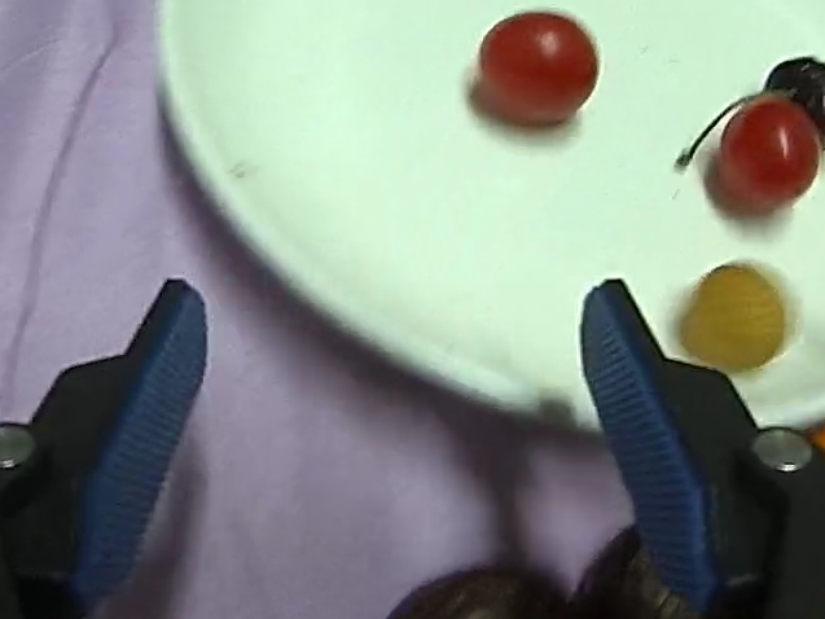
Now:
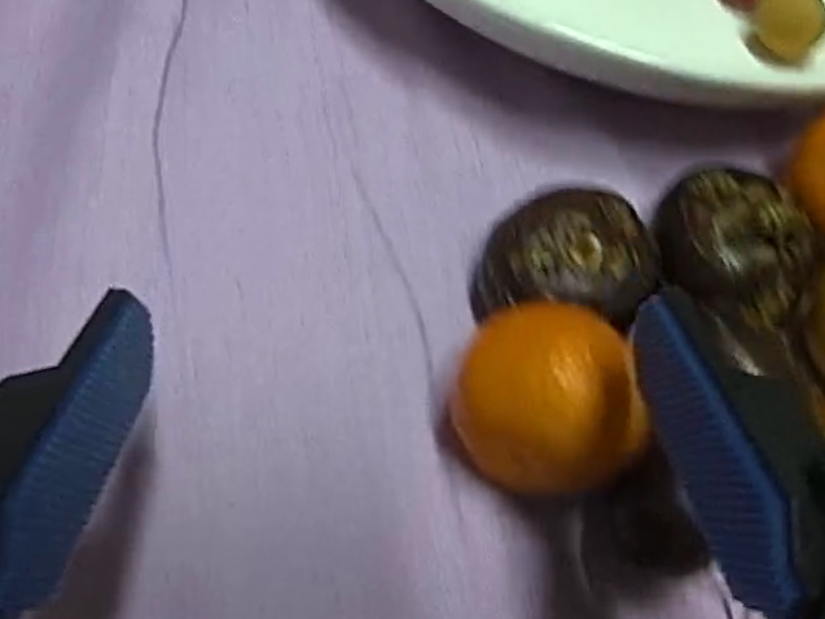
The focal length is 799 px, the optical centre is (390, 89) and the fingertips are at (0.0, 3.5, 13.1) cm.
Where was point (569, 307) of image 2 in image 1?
out of view
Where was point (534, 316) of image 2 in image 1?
out of view
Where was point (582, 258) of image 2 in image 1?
out of view
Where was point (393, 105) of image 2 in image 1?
[279, 415]
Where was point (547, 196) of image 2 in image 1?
[457, 579]
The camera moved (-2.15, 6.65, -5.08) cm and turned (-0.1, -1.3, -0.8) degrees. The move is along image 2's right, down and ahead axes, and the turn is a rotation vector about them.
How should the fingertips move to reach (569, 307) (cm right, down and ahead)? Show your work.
Same point in image 1: out of view, so can't triangulate
Estimated depth ≈ 14.2 cm
Right of the camera ≈ 3.3 cm
Down from the camera ≈ 4.1 cm
From the fingertips = (right, down, depth) − fingertips = (3.3, 4.1, 14.2) − (0.0, 3.5, 13.1) = (3.3, 0.6, 1.1) cm
Between the fingers? maybe
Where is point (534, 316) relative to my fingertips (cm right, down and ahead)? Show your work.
Same point in image 1: out of view, so can't triangulate
Estimated depth ≈ 14.0 cm
Right of the camera ≈ 2.6 cm
Down from the camera ≈ 4.2 cm
From the fingertips = (right, down, depth) − fingertips = (2.6, 4.2, 14.0) − (0.0, 3.5, 13.1) = (2.6, 0.7, 0.9) cm
Between the fingers? maybe
